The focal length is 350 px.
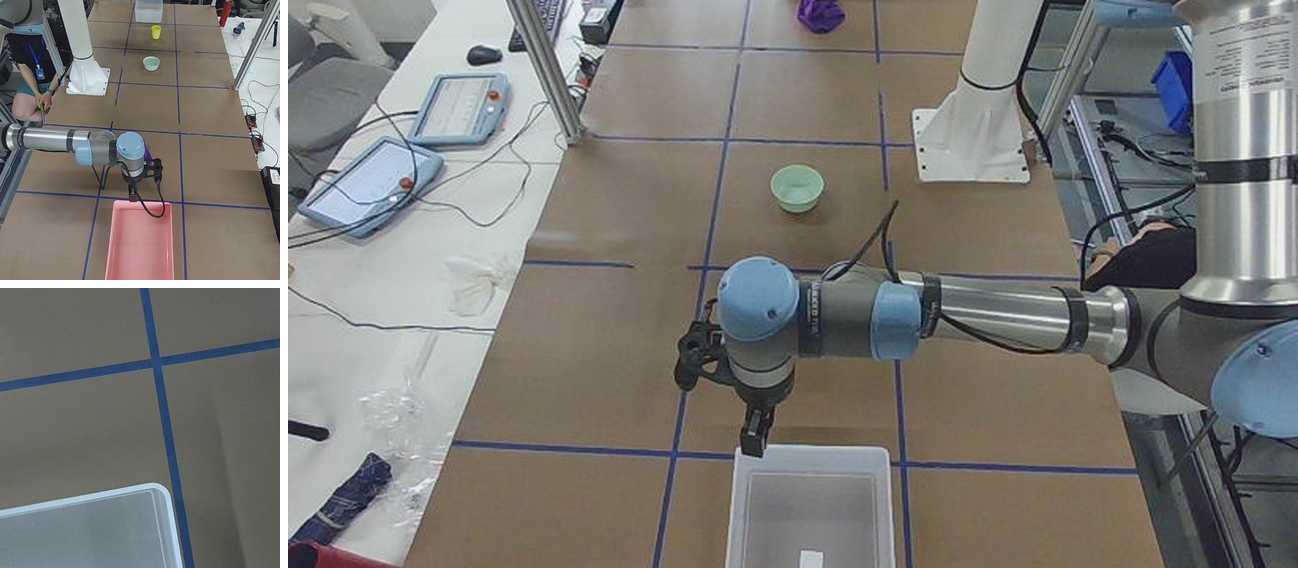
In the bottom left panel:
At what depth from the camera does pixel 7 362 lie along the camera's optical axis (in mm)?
392

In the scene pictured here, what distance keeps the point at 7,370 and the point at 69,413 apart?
0.264 feet

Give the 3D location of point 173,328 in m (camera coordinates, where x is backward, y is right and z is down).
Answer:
(-0.389, 0.037, -0.109)

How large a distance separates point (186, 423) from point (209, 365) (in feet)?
0.223

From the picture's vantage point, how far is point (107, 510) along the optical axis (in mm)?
377

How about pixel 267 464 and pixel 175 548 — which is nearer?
pixel 175 548

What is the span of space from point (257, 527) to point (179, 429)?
0.137 metres

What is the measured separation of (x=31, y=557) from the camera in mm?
376

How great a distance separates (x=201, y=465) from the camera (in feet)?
1.239

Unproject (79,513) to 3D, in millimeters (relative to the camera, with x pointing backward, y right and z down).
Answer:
(-378, -65, 93)

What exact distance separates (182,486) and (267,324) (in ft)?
0.658

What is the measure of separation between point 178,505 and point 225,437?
0.293 ft

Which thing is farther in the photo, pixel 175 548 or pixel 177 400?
pixel 177 400

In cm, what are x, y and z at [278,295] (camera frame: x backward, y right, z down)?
(-38.7, 15.2, -14.7)

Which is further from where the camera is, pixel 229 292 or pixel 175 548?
pixel 229 292

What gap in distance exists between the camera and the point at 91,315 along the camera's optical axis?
1.288ft

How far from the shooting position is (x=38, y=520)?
1.243 feet

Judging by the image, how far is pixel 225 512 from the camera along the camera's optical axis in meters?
0.373

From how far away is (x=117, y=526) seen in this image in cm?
37.5

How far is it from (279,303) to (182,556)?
29.8cm

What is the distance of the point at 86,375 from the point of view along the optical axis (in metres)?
0.388
